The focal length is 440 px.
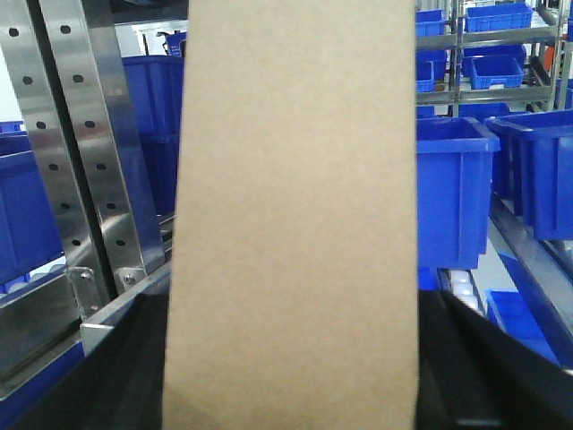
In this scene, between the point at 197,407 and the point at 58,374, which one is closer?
the point at 197,407

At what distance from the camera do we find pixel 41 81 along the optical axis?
48.3 cm

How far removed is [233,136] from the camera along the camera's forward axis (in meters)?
0.088

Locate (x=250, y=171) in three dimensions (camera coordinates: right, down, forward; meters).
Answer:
(-0.007, -0.006, 0.087)

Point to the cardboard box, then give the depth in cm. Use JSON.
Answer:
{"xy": [291, 216], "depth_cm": 8.6}

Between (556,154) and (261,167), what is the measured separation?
67.9 centimetres

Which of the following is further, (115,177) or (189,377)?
(115,177)

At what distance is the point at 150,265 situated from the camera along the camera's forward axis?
580mm

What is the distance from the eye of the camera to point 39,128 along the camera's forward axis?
50.6cm

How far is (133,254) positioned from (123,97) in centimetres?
19.3

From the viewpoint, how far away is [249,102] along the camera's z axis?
0.288 ft

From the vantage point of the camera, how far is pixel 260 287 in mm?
86

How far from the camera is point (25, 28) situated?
0.464 m

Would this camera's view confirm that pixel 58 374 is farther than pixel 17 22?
Yes

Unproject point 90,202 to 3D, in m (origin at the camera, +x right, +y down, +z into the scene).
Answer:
(-0.238, 0.002, 0.546)

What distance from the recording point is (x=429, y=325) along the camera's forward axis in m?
0.093

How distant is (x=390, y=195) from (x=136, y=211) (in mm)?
505

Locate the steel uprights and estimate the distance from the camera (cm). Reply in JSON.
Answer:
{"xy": [97, 144], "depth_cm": 51.0}
